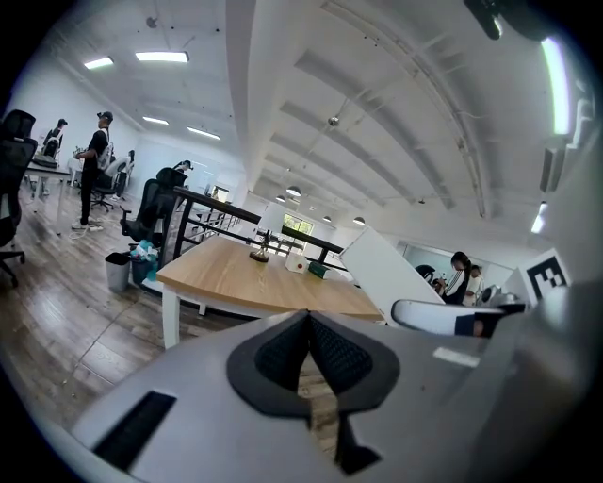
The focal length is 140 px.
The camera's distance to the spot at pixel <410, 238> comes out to 4.50 meters.
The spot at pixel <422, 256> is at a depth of 5.04 meters.
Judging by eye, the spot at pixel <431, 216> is 3.84 meters from the camera.
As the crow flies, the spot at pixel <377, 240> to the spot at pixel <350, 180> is 5.35 meters.
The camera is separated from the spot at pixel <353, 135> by 2.93 meters.
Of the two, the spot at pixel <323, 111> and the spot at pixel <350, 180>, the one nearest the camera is the spot at pixel <323, 111>.
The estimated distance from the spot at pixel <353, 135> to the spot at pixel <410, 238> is 3.99 meters.
